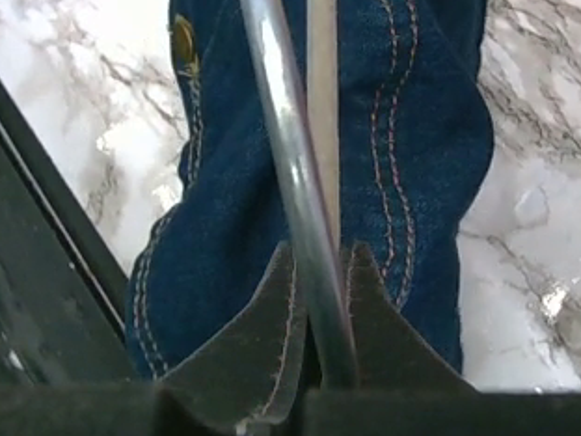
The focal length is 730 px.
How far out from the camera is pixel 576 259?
1.382ft

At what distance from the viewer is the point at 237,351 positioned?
0.09m

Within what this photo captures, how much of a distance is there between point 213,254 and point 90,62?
36.0cm

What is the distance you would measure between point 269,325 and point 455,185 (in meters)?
0.12

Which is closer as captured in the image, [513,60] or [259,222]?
[259,222]

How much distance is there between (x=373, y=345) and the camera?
0.300 ft

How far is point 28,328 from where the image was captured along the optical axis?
1.599 ft

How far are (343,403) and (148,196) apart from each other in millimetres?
458

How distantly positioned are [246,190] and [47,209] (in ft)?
1.15

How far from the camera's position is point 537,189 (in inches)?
16.95

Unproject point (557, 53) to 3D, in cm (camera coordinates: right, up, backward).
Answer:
(16.7, 10.3, -43.7)

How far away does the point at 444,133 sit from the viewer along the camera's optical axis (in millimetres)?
210

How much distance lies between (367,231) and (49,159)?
0.36 m

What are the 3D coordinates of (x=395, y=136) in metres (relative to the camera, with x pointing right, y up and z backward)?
(0.029, 0.022, -0.198)

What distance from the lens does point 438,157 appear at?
208mm

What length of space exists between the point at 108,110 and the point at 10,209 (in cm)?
9.2

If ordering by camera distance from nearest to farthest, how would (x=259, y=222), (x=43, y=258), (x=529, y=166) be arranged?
(x=259, y=222) < (x=529, y=166) < (x=43, y=258)

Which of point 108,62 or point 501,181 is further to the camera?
point 108,62

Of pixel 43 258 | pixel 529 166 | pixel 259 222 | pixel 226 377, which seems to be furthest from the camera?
pixel 43 258

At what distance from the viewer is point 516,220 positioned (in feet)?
1.42

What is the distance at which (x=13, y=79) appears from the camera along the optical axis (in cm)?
51.2

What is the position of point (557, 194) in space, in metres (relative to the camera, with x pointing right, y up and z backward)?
(0.161, 0.014, -0.428)
